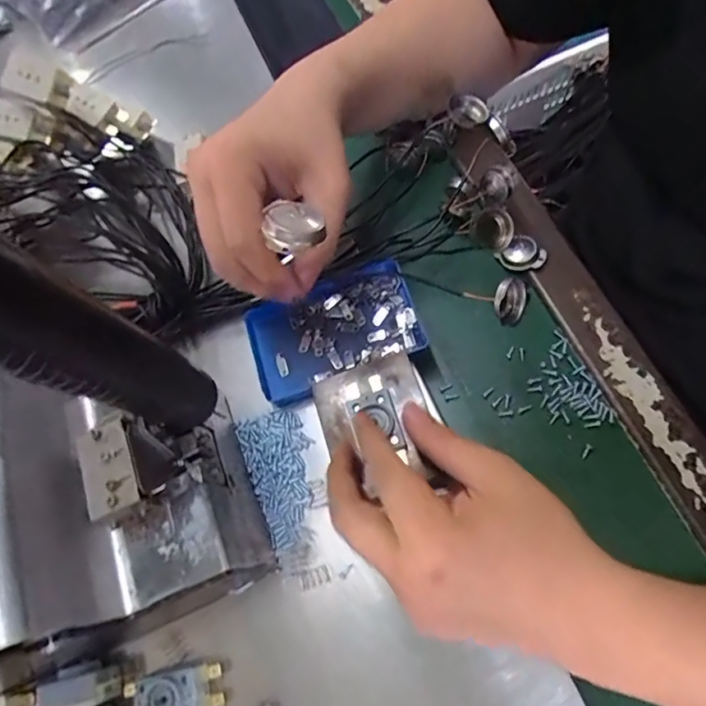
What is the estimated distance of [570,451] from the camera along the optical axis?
32.9 cm

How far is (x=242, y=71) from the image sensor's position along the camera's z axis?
2.136 feet

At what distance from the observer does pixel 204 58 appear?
578mm

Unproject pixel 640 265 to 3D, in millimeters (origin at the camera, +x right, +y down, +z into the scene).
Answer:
(198, -60, 355)

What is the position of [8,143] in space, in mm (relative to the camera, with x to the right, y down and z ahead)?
(-254, -155, 380)

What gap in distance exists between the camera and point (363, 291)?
0.364m

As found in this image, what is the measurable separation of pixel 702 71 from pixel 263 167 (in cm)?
27.6

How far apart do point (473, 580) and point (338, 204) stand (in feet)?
0.654

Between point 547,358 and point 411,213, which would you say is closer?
point 547,358

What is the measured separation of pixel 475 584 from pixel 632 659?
0.069m

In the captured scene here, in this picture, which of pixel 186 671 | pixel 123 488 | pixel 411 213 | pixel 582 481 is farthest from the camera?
pixel 411 213

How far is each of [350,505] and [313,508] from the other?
7.8 cm

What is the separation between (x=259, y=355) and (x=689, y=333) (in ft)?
0.946

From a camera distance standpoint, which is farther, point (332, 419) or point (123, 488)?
point (332, 419)

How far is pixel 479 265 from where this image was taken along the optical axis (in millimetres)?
384

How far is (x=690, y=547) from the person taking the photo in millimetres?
299

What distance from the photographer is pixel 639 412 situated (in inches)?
12.85

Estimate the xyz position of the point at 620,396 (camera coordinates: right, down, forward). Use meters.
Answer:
(0.172, 0.028, 0.332)

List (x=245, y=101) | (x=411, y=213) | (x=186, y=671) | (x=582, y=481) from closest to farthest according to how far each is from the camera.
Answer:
(x=186, y=671) < (x=582, y=481) < (x=411, y=213) < (x=245, y=101)

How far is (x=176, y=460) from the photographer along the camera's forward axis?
0.270 m

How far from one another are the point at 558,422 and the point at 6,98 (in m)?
0.441

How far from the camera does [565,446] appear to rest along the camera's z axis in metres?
0.331

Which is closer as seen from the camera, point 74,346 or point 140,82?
point 74,346
